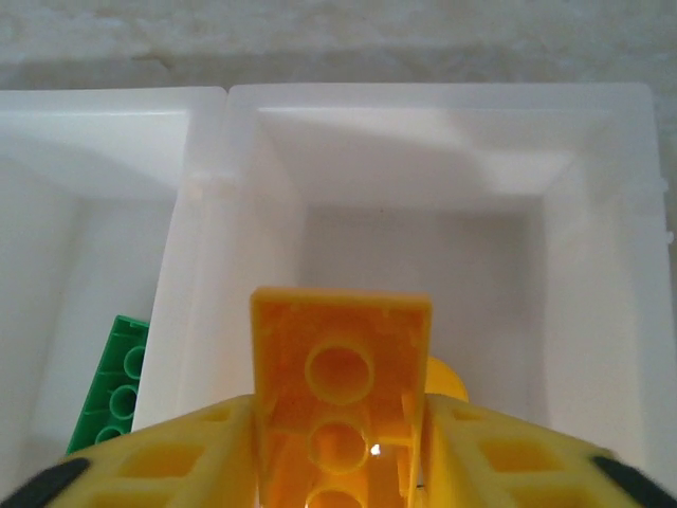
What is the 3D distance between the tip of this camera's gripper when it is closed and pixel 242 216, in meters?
0.060

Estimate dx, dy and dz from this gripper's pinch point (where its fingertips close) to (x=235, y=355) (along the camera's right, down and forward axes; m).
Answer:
(-0.029, -0.009, 0.021)

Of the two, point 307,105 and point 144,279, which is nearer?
point 307,105

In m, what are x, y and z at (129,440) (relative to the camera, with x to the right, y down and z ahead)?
(-0.035, 0.031, 0.069)

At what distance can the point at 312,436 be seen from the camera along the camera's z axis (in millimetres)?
80

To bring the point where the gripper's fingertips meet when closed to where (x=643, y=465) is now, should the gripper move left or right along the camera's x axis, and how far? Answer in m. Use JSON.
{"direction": "right", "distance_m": 0.074}

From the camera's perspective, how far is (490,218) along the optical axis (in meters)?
0.183

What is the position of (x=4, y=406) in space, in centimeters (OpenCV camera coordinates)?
(-13.8, 6.2, 17.1)

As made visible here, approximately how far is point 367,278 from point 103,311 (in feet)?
0.422

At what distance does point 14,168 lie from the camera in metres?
0.168

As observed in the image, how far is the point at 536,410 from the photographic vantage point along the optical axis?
0.542ft

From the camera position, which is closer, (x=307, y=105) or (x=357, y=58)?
(x=307, y=105)

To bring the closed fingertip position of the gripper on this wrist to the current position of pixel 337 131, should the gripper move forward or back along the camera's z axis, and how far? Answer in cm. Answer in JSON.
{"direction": "forward", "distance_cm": 3.9}

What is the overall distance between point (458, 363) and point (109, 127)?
0.159 metres

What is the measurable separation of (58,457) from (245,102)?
0.584 feet

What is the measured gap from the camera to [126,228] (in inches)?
8.21

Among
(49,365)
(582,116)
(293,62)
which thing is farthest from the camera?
(293,62)

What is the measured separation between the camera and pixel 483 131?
0.419 feet

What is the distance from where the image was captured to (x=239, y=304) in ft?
0.385

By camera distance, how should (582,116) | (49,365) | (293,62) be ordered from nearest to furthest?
(582,116) < (49,365) < (293,62)

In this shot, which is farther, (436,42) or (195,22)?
(195,22)

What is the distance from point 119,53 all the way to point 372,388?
0.842ft

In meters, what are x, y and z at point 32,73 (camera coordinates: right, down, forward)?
(-0.185, -0.111, 0.248)

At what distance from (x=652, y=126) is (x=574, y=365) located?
79 millimetres

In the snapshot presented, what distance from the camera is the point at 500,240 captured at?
181 mm

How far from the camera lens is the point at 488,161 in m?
0.144
